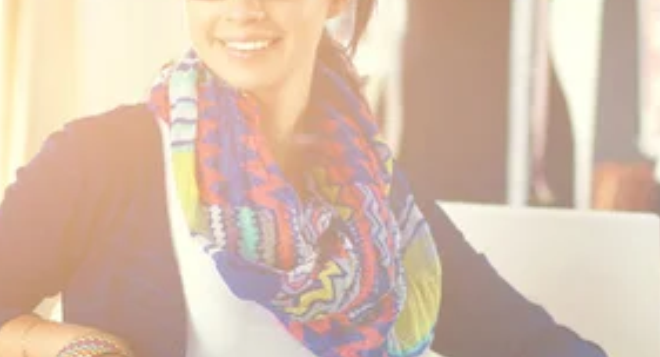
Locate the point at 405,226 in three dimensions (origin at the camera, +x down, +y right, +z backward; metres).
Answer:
(0.05, 0.08, -2.26)

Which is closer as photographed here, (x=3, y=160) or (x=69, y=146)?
(x=69, y=146)

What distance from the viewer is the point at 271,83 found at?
2184 millimetres

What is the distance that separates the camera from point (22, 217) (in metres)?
2.15

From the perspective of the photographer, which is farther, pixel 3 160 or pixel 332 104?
pixel 3 160

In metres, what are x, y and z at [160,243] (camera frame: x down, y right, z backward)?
(0.07, -0.17, -2.15)

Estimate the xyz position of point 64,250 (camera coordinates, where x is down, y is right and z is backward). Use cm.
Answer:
(7, -27, -216)

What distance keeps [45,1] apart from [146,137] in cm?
363

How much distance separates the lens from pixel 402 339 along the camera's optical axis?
87.9 inches

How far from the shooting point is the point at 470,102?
535 cm

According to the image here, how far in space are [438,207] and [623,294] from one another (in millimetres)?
266

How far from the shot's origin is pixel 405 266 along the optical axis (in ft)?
7.36

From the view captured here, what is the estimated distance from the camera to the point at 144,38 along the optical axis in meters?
5.93

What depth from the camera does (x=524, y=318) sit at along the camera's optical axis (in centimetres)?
231

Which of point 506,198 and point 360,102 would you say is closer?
point 360,102

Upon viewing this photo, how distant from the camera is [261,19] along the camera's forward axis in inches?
84.9

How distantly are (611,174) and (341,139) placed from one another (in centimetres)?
304

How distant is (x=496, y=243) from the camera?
2.47 m

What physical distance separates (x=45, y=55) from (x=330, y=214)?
144 inches

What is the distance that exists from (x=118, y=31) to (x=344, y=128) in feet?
12.4

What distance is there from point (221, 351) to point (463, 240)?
350mm
